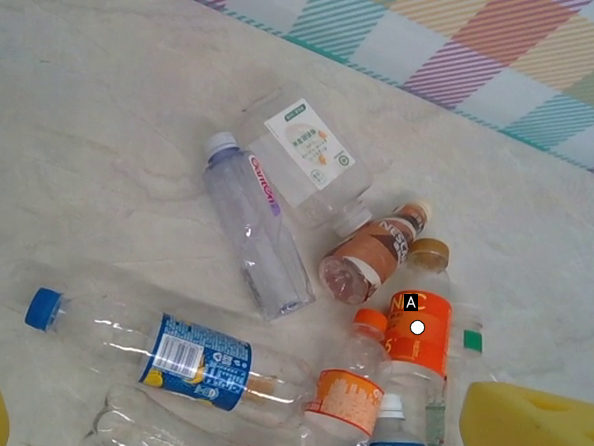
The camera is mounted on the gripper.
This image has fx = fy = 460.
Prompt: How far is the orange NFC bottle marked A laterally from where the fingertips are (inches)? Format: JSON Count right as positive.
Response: {"right_in": 6.9}

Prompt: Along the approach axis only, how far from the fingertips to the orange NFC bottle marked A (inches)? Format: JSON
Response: {"estimate_in": 10.7}

